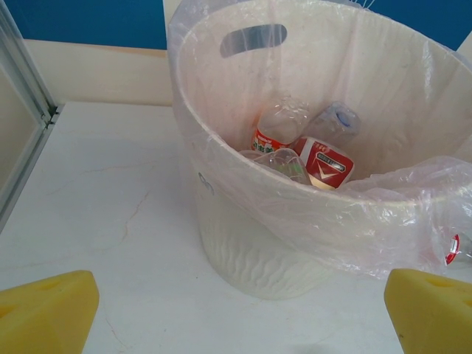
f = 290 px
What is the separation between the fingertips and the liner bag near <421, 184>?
13.8 cm
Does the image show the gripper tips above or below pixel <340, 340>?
above
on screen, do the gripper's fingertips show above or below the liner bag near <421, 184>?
below
